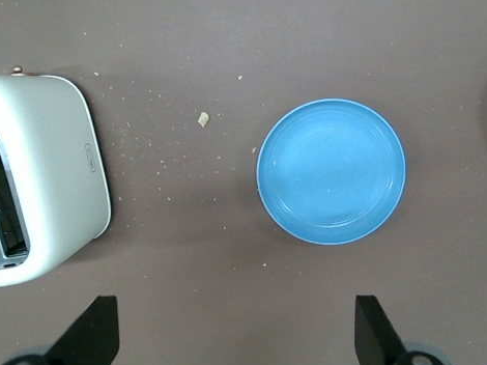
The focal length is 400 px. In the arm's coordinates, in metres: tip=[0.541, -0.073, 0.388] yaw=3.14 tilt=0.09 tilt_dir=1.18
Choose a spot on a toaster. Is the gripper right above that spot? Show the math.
Toaster: at (19, 129)
Going straight down, the gripper lands at: (265, 148)
Error right in the image ≈ -0.240 m
Error up in the image ≈ 0.048 m
Image right, in the arm's axes = (cos(yaw), sin(yaw)) = (cos(3.14), sin(3.14)) = (-1.000, 0.002)
Image up, in the arm's axes = (-sin(yaw), cos(yaw)) = (-0.002, -1.000)
Move = error right × image right + error up × image up = -0.240 × (-1.000, 0.002) + 0.048 × (-0.002, -1.000) = (0.240, -0.048) m
New position = tip + move = (0.541, -0.073) + (0.240, -0.048) = (0.781, -0.121) m
Length of the move = √(0.240² + (-0.048)²) = 0.245 m
Lined up (within 0.02 m)? 0.245 ≥ 0.02, so no
